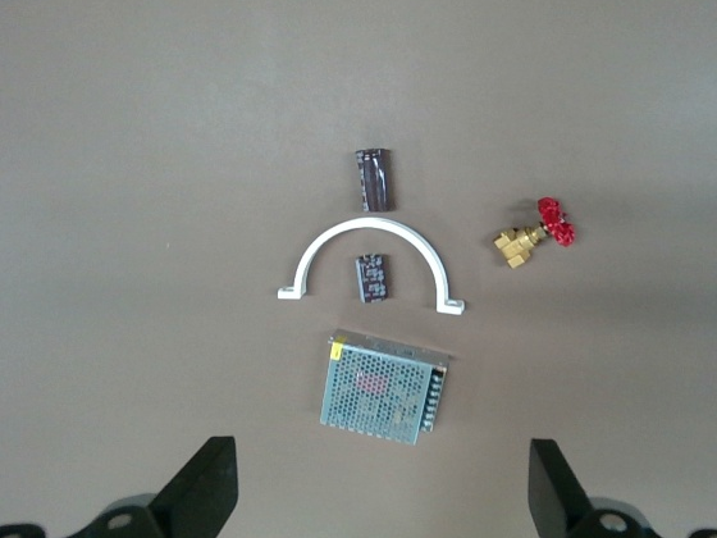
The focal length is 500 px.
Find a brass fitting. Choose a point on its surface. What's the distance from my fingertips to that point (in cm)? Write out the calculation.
Where the fingertips would meet: at (382, 466), depth ≈ 16.4 cm
Brass fitting: at (516, 241), depth ≈ 49.4 cm
Forward = object depth − fingertip depth = 49.4 − 16.4 = 33.0 cm
Right of the fingertips ≈ 11.2 cm
Down from the fingertips ≈ -9.9 cm
Total distance = √(forward² + right² + down²) = √(33.0² + 11.2² + (-9.9)²) = 36.2 cm
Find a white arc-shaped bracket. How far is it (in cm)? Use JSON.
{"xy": [444, 305], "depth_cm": 51.7}
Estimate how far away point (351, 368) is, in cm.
53.5
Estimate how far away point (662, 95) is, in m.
0.467
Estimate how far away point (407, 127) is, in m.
0.500
